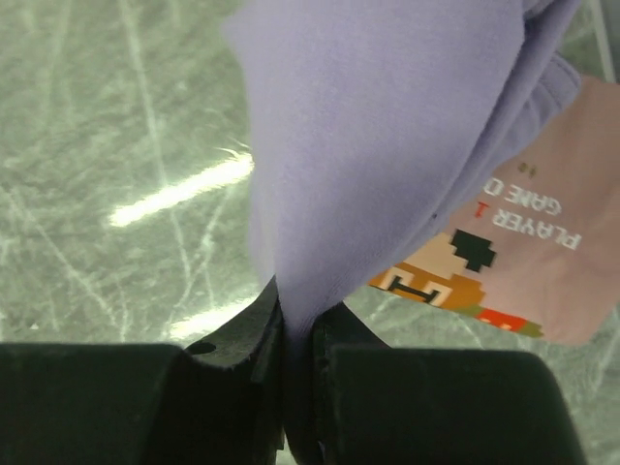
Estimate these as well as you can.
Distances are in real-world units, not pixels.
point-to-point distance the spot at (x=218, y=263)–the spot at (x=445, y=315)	23 cm.
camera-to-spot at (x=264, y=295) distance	11 cm.
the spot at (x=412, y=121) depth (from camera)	13 cm.
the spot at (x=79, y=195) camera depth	37 cm.
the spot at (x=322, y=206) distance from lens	12 cm.
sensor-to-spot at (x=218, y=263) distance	37 cm.
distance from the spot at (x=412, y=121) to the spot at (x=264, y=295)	8 cm.
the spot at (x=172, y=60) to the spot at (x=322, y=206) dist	28 cm.
